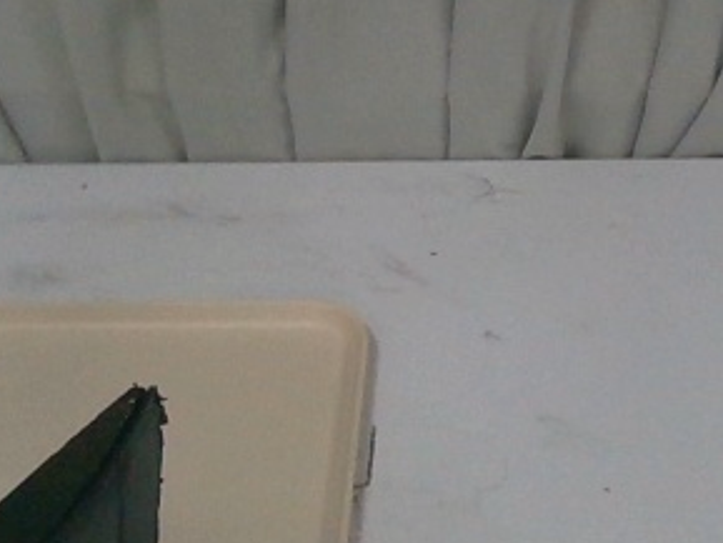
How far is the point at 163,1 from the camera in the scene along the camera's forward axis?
0.564 metres

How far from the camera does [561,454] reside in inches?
17.47

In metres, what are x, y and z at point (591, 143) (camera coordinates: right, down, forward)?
(0.150, -0.083, 0.634)

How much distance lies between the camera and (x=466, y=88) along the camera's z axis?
1.965ft

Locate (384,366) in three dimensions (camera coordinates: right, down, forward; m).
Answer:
(0.012, 0.046, 0.496)

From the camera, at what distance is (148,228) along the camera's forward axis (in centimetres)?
60.3

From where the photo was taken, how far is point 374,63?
0.592 meters

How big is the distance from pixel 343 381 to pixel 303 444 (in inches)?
1.63

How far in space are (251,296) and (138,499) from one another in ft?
1.484

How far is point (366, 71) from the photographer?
595 millimetres

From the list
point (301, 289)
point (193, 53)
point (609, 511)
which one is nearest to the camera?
point (609, 511)

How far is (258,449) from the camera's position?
17.97 inches

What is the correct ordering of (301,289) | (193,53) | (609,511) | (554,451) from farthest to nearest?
(193,53), (301,289), (554,451), (609,511)

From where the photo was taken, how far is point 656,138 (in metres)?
0.625

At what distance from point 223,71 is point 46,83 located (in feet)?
0.376

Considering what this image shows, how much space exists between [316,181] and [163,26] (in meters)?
0.134

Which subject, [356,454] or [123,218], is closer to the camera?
[356,454]

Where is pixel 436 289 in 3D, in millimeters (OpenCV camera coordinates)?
(41, 9, 542)

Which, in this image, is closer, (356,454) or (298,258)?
(356,454)

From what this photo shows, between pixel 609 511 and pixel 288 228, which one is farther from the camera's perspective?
pixel 288 228

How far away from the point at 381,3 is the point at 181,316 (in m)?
0.207

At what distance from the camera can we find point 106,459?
89 millimetres

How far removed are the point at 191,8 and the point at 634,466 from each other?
0.345 meters
